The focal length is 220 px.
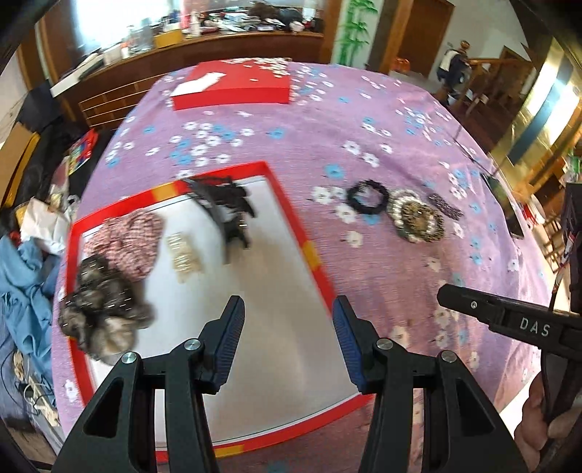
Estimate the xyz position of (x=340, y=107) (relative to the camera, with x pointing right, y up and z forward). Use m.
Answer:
(0.103, 0.275, 0.384)

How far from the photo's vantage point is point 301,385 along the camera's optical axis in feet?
0.535

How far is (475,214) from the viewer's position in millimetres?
285

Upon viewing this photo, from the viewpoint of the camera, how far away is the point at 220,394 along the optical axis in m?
0.152

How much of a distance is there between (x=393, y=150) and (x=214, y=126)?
30.2cm

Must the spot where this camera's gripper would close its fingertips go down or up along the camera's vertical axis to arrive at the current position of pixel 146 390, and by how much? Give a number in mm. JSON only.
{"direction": "down", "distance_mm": 20}

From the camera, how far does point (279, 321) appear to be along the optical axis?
18.8cm

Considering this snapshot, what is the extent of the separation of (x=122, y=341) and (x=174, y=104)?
1.357 ft

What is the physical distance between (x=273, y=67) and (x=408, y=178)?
39.0cm

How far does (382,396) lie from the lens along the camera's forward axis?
52 mm

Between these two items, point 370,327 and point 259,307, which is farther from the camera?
point 259,307

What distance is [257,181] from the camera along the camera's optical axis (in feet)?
0.854

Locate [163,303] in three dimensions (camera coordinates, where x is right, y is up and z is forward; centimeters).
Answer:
(-11.8, -5.7, 18.1)

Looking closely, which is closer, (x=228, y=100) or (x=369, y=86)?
(x=228, y=100)

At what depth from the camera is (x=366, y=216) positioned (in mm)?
256

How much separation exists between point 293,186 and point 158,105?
0.373m

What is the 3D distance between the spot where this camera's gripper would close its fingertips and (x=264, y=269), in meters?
0.083

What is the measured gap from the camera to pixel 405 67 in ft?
8.864

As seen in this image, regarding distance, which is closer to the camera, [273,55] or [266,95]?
[266,95]

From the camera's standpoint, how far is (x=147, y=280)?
0.188 m

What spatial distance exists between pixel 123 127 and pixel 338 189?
429mm

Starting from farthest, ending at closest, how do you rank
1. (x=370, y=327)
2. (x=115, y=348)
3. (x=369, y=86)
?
(x=369, y=86)
(x=115, y=348)
(x=370, y=327)

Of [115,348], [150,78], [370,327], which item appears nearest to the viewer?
[370,327]

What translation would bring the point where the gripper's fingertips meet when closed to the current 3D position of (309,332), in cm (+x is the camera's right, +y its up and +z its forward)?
(1.7, -4.3, 5.6)

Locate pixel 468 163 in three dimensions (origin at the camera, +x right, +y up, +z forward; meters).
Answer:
(0.400, 0.179, 0.356)

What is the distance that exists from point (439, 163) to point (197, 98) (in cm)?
47.3

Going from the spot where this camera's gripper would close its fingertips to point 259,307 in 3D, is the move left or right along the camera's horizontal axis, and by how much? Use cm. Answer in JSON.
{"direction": "left", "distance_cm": 2.7}
